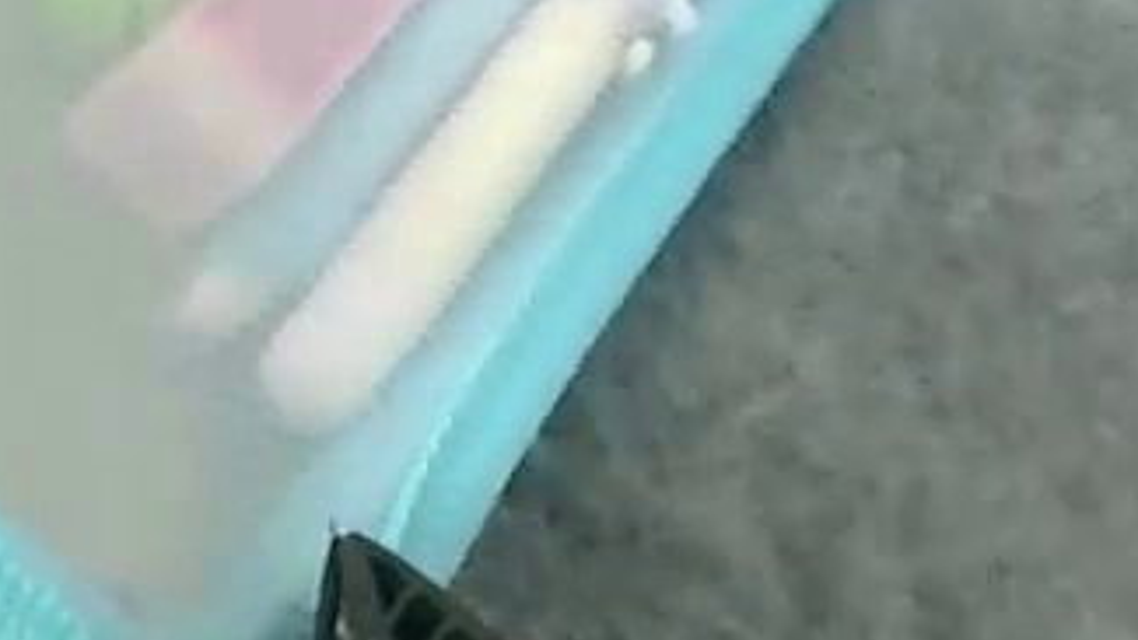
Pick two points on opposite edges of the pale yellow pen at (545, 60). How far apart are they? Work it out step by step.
Real size ≈ 1.3 cm
Endpoints: (513, 35), (595, 100)
Apparent size = √((595 - 513)² + (100 - 35)²) = 105 px
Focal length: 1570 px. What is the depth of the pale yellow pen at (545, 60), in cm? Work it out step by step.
Depth = focal length × real size / apparent size = 1570 × 1.3 / 105 = 19.4 cm
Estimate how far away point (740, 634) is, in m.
0.208
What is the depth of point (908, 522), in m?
0.215
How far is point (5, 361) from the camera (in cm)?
17.9
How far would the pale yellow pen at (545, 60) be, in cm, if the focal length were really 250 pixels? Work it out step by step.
Depth = focal length × real size / apparent size = 250 × 1.3 / 105 = 3.1 cm
